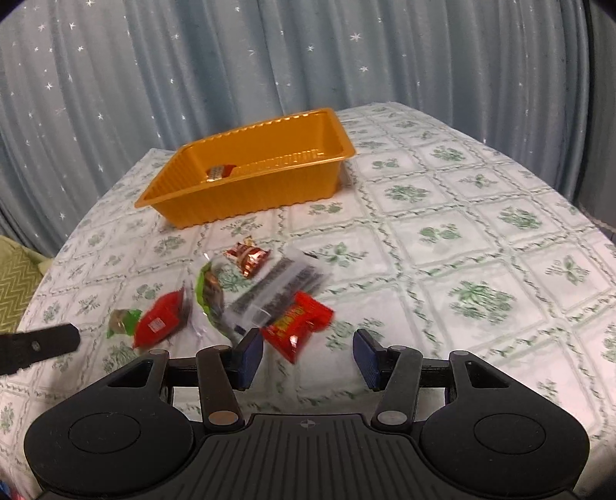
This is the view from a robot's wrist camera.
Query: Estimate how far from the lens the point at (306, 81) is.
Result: Its depth is about 28.7 inches.
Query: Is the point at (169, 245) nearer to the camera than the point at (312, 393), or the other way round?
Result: The nearer one is the point at (312, 393).
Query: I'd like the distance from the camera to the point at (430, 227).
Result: Somewhere near 10.4 inches.
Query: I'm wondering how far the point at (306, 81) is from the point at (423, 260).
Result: Roughly 29.3 inches.
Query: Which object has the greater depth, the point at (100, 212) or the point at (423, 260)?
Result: That would be the point at (100, 212).
